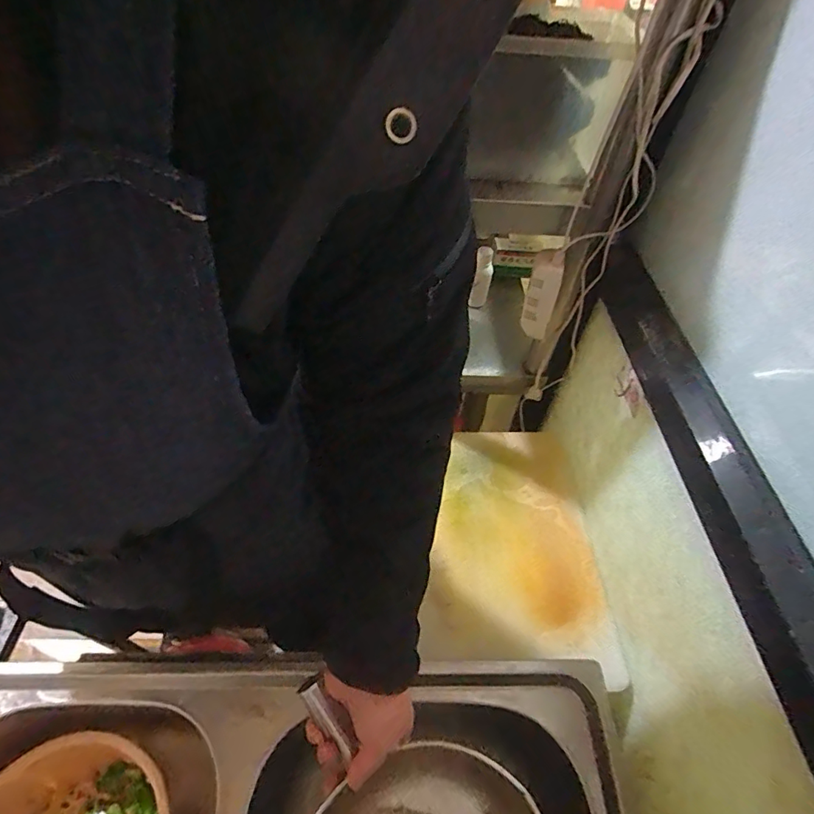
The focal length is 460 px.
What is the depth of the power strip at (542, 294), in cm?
62.8
